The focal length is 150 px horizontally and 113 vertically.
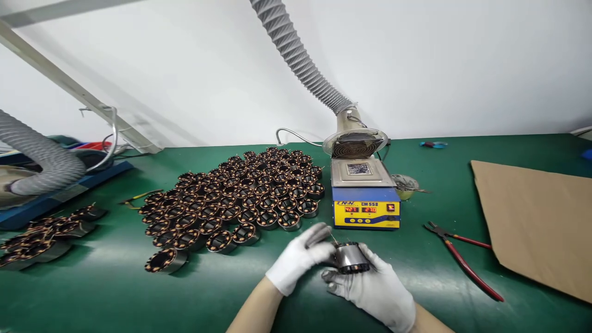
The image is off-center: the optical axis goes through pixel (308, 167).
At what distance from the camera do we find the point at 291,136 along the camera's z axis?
0.790 m

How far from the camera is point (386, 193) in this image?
324 mm

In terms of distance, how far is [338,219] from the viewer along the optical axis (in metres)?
0.333

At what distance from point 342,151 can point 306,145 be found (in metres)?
0.359

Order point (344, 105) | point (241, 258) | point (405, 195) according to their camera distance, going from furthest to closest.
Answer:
point (344, 105) → point (405, 195) → point (241, 258)

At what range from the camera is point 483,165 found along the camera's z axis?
48.6 cm

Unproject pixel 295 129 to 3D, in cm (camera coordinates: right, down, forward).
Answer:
(-6.6, -25.8, 75.2)

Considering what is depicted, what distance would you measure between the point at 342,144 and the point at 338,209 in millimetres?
214

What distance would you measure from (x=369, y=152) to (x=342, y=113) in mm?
189

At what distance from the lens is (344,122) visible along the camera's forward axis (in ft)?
1.480

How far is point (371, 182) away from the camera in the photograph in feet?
1.143

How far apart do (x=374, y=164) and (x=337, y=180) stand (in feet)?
0.404

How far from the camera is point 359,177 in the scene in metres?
0.361

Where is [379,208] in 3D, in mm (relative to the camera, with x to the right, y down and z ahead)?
(155, 117, 318)

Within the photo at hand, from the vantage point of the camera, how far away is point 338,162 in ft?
1.395

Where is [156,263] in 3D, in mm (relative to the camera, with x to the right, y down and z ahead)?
(-297, 252, 289)

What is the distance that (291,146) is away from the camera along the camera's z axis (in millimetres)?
758

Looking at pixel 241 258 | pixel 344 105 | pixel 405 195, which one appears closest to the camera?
pixel 241 258

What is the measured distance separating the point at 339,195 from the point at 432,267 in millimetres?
239

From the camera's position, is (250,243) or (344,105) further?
(344,105)

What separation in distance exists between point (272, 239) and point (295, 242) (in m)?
0.125

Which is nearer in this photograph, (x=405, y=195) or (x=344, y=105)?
(x=405, y=195)
